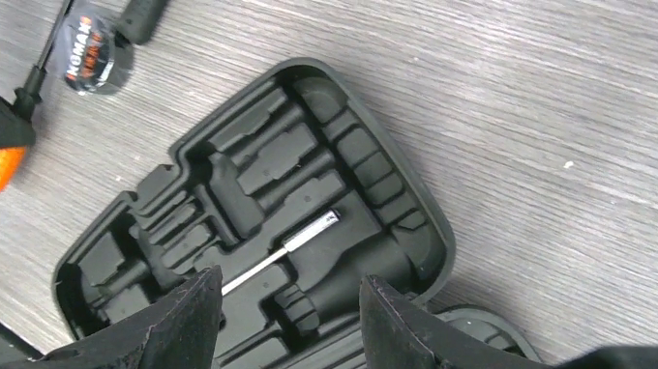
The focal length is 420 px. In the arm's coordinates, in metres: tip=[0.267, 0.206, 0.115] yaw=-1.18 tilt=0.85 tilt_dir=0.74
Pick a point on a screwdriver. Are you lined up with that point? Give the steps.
Screwdriver: at (330, 217)
Going straight down, the gripper lands at: (349, 249)
Gap right in the image ≈ -0.008 m
Gap up in the image ≈ 0.018 m
Image right, in the arm's axes = (cos(yaw), sin(yaw)) = (cos(-1.18), sin(-1.18)) = (0.381, -0.925)
Image up, in the arm's axes = (-sin(yaw), cos(yaw)) = (0.925, 0.381)
Move = gap right × image right + gap up × image up = -0.008 × (0.381, -0.925) + 0.018 × (0.925, 0.381) = (0.014, 0.014) m
Goal = tip + move = (0.267, 0.206) + (0.014, 0.014) = (0.281, 0.220) m
Length of the move = √(0.014² + 0.014²) = 0.01980 m
Lined up (within 0.02 m)? 0.01980 < 0.02, so yes
